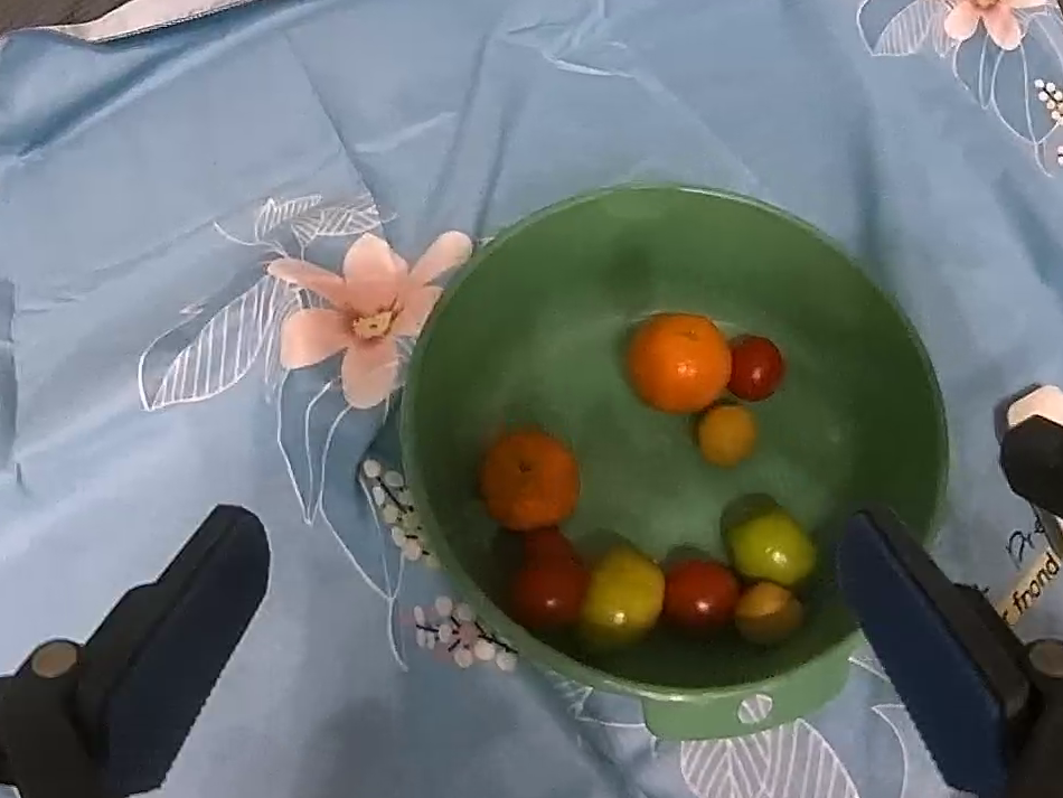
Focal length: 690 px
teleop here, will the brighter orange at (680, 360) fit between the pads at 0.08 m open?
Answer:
yes
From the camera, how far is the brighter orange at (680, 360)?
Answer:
It's 28.8 cm away.
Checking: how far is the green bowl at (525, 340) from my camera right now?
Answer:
30.3 cm, roughly.
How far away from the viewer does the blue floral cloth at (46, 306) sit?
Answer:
Approximately 32.1 cm.
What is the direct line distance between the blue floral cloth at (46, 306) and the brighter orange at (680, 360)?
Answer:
Somewhere around 35.6 cm.
